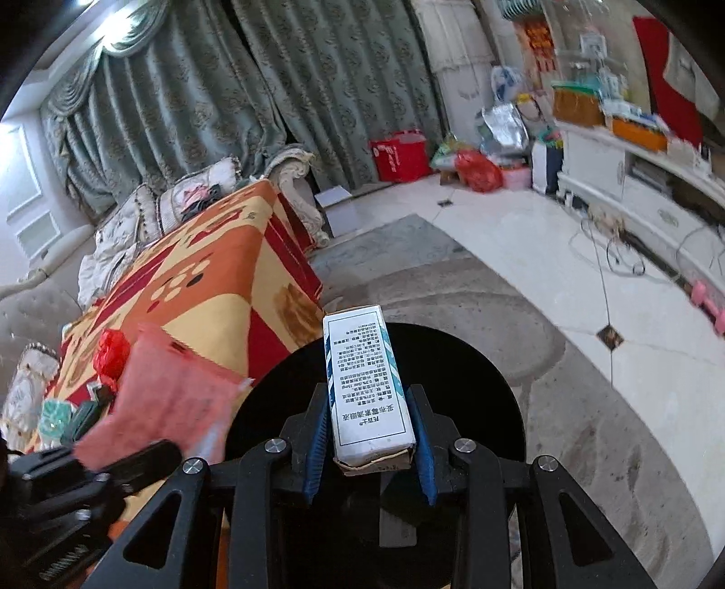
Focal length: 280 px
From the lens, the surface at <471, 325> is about 79.9 centimetres away.
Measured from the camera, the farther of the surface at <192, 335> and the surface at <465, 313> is the surface at <465, 313>.
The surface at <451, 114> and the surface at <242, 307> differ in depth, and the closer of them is the surface at <242, 307>.
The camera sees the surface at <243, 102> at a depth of 133.8 centimetres.
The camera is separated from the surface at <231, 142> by 140.2 centimetres.
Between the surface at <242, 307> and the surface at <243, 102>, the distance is 192.5 centimetres.
